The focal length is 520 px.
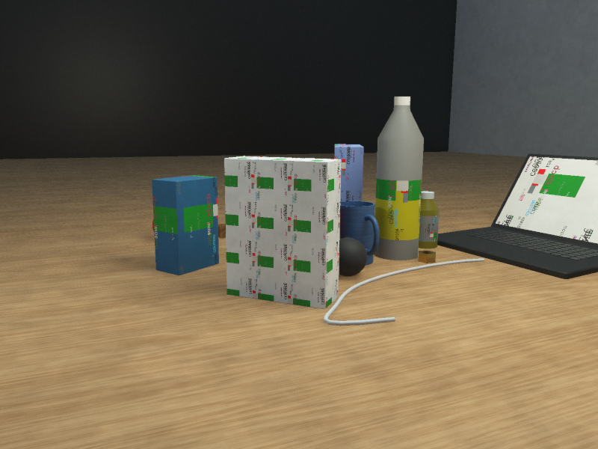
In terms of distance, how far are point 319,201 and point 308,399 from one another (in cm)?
29.4

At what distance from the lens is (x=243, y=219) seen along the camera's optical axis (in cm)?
76.4

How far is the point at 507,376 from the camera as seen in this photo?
54.3 cm

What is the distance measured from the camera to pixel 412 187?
0.987m

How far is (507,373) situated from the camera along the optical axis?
21.64 inches

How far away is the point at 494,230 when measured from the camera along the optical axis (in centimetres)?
125.2

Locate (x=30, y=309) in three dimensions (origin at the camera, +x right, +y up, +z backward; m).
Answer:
(-0.377, -0.119, -0.729)

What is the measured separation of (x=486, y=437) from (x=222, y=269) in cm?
59.4

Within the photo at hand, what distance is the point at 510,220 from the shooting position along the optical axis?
1265 millimetres

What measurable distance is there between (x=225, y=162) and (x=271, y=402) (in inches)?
15.06

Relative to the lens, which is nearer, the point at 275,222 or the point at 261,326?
the point at 261,326

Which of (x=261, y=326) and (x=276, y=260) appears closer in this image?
(x=261, y=326)

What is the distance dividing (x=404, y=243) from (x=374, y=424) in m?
0.585

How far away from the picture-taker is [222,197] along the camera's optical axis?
74.28 inches

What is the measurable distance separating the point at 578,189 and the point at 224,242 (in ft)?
2.638

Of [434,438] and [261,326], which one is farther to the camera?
[261,326]

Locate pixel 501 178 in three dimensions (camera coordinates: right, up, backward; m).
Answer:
(1.029, 0.234, -2.646)

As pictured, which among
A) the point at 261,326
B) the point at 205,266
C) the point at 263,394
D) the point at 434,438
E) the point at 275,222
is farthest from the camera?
the point at 205,266

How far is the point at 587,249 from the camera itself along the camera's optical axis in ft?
3.457

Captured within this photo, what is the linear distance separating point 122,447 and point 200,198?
55.0 cm

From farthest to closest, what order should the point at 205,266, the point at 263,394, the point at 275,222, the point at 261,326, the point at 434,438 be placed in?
the point at 205,266 > the point at 275,222 > the point at 261,326 > the point at 263,394 > the point at 434,438

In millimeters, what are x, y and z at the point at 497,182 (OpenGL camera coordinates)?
(928, 194, -2431)

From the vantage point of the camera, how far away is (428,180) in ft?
8.242
